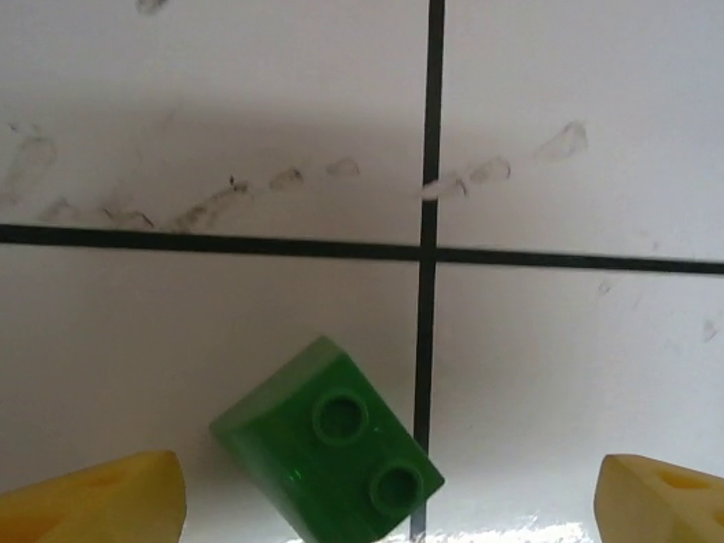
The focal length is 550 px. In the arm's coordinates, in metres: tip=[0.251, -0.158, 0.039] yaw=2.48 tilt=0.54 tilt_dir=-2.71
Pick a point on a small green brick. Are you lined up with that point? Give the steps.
Small green brick: at (327, 461)
Spot straight below the gripper: (390, 480)
Offset right in the image ≈ -0.010 m
Offset up in the image ≈ 0.003 m
Image right, in the arm's axes = (cos(yaw), sin(yaw)) = (cos(2.48), sin(2.48)) = (-0.789, 0.614)
Image up, in the arm's axes = (-sin(yaw), cos(yaw)) = (-0.614, -0.789)
Move = offset right * image right + offset up * image up = -0.010 * (-0.789, 0.614) + 0.003 * (-0.614, -0.789) = (0.006, -0.009) m
Target = tip + move = (0.251, -0.158) + (0.006, -0.009) = (0.257, -0.167) m
Length of the move = sqrt(0.006^2 + (-0.009)^2) = 0.011 m
Lined up (within 0.02 m)? 0.011 < 0.02, so yes
